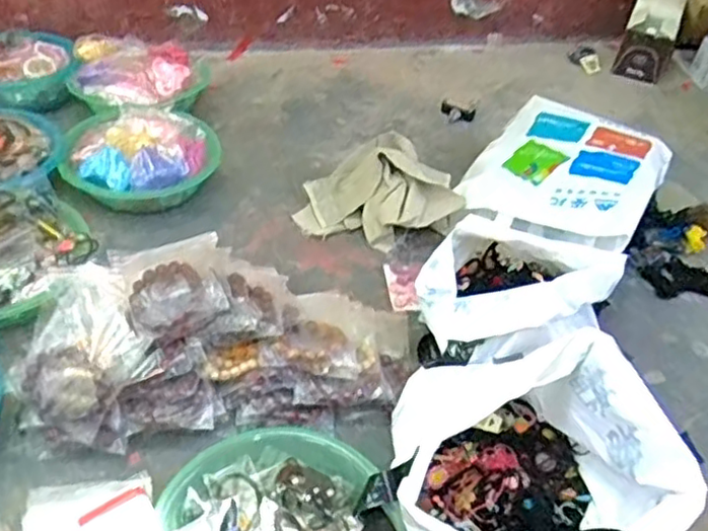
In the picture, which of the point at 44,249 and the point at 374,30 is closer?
the point at 44,249

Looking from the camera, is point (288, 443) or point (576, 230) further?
point (576, 230)

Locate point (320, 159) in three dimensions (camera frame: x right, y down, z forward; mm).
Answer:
(-61, -192, 1220)

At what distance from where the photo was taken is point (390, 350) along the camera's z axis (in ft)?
2.853

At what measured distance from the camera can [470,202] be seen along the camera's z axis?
103.5 cm

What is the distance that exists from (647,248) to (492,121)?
424mm

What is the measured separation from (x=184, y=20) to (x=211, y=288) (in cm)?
90.6

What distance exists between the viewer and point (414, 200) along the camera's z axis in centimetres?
103.6

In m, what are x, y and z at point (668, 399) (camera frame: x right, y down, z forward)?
(0.417, 0.178, 0.891)

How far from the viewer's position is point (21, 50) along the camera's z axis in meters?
1.222

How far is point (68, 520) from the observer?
0.681m

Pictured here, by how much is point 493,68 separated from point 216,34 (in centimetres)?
67.0

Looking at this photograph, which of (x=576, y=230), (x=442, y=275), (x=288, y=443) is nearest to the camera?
(x=288, y=443)

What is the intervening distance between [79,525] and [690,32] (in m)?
1.740

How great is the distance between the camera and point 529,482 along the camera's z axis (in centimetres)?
72.8

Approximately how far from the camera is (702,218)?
1208 mm

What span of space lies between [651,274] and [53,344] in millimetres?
867

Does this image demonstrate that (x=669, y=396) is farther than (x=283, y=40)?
No

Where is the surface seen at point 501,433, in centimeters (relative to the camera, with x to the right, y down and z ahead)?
(16.8, 19.1, 76.5)

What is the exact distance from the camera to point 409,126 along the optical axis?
53.08 inches

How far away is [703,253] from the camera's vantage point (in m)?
1.112

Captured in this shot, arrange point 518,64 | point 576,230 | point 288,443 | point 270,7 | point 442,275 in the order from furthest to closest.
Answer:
point 518,64, point 270,7, point 576,230, point 442,275, point 288,443

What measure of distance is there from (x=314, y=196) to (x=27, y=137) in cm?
44.8
